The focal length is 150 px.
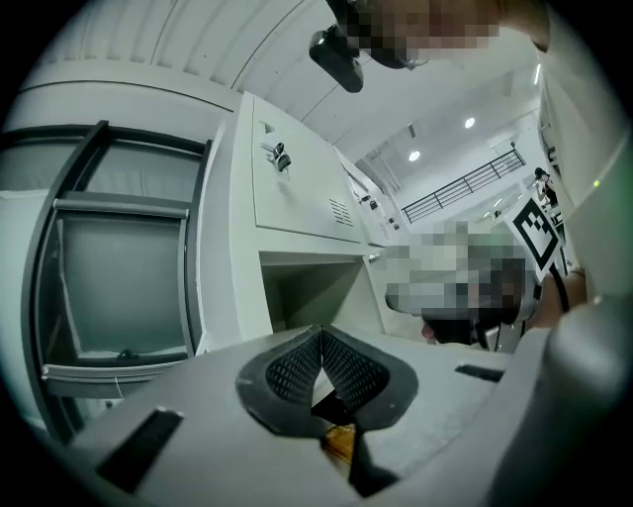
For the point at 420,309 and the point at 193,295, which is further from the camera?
the point at 193,295

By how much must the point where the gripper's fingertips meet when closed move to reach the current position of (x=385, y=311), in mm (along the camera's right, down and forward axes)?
(144, 79, 192)

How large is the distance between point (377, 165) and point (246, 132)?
5.72m

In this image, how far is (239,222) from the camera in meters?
0.15

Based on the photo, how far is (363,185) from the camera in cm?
56.2

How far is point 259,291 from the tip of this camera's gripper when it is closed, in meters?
0.07

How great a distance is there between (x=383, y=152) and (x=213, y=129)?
199.30 inches

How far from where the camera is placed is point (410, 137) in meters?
3.65

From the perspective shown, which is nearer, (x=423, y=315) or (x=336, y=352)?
(x=336, y=352)

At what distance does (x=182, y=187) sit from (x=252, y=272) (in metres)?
1.21

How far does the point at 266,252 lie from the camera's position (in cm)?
16.2

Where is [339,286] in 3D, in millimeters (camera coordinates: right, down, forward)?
(63, 94, 395)

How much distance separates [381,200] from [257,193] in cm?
73.8

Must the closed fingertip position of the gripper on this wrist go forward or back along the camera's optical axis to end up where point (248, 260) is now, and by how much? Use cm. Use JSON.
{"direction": "forward", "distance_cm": 3.1}

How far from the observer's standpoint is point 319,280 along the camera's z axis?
447 millimetres

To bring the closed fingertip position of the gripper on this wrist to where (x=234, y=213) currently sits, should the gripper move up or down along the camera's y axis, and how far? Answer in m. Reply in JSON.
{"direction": "up", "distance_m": 0.095}

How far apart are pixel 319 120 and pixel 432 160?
6.05 m

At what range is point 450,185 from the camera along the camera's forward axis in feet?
14.06

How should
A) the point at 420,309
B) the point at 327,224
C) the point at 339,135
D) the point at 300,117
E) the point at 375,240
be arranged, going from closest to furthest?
the point at 420,309 → the point at 327,224 → the point at 375,240 → the point at 300,117 → the point at 339,135

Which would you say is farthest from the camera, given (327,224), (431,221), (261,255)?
(431,221)

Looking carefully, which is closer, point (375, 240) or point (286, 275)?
point (375, 240)

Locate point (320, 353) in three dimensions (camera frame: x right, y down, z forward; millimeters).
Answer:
(3, 76, 100)

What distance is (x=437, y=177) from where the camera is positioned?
15.121ft

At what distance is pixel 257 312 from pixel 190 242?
772 millimetres

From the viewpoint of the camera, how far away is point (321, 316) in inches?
17.16

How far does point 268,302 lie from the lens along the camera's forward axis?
0.55 metres

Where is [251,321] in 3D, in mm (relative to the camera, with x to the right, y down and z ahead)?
(-58, 62, 121)
